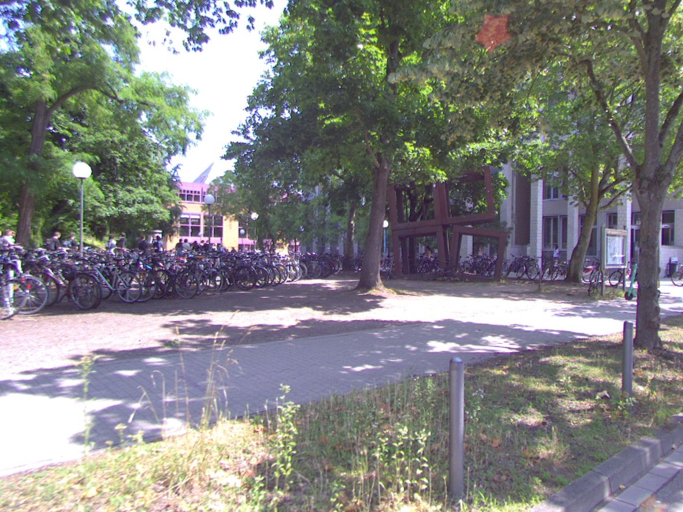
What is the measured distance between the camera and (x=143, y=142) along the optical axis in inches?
1363

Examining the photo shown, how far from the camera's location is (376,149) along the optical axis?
44.1ft

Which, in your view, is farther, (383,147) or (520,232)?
(520,232)

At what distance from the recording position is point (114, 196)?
106 ft

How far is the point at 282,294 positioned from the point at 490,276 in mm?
12446

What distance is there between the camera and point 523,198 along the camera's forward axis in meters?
46.9

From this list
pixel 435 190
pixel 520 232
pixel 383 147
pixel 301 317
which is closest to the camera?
pixel 301 317

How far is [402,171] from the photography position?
14000 mm

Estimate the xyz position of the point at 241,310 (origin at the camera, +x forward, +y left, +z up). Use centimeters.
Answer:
(1004, 200, -104)

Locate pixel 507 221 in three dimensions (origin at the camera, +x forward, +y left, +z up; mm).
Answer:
(39980, -13155, 2600)

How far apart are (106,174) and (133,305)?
2683 cm

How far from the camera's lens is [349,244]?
31.1 m

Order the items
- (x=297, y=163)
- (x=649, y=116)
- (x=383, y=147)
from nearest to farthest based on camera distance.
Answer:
1. (x=649, y=116)
2. (x=383, y=147)
3. (x=297, y=163)

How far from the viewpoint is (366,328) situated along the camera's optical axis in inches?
337

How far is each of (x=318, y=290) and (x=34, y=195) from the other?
623 inches

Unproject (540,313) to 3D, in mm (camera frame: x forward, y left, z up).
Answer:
(11259, -4445, -1221)

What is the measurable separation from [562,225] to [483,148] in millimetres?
32054

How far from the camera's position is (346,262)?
31.2 metres

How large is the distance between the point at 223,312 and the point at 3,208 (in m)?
31.4

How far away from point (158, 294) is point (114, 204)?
890 inches

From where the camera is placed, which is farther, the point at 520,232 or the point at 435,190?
the point at 520,232

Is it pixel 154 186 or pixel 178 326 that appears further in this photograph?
pixel 154 186

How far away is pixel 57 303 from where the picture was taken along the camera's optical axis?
33.4ft
